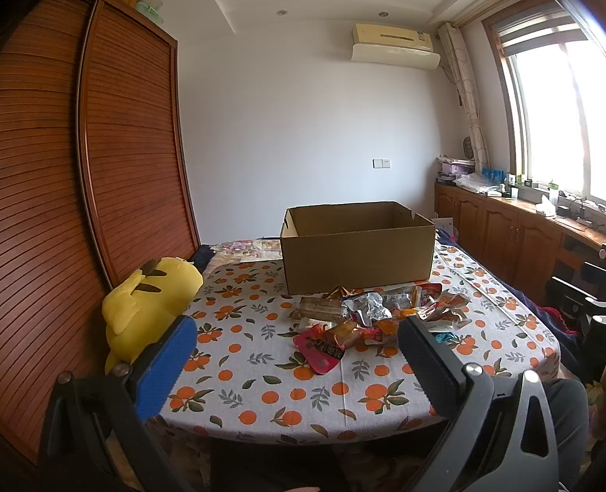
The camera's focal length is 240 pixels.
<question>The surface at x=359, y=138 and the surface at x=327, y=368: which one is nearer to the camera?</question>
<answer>surface at x=327, y=368</answer>
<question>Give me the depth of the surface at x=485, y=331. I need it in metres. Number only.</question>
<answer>0.29</answer>
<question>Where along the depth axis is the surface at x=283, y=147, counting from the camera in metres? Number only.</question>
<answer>2.06</answer>
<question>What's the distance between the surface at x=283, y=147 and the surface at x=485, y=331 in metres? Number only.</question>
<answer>2.11</answer>
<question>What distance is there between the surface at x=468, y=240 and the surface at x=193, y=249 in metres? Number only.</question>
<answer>2.10</answer>
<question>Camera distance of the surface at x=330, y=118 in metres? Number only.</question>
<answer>1.97</answer>
